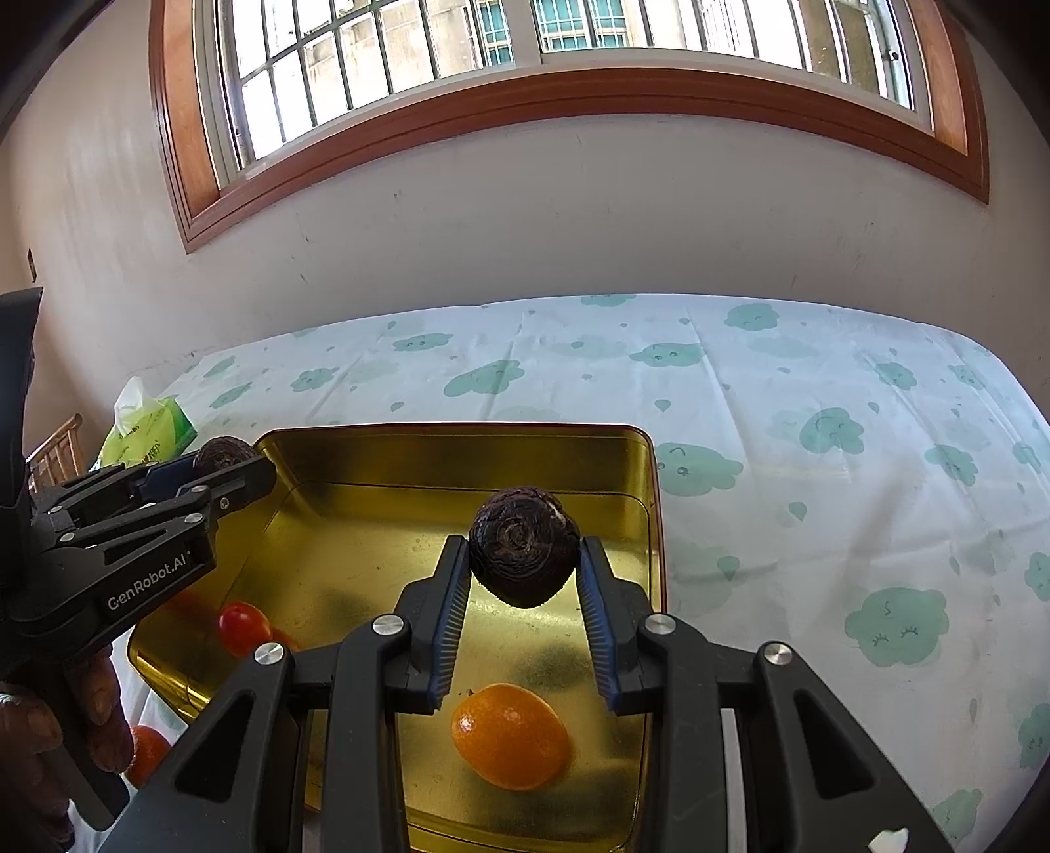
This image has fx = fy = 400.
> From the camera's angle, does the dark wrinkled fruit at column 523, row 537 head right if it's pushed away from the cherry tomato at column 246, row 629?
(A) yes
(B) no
A
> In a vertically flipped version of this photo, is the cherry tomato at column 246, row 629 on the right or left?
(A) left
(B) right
A
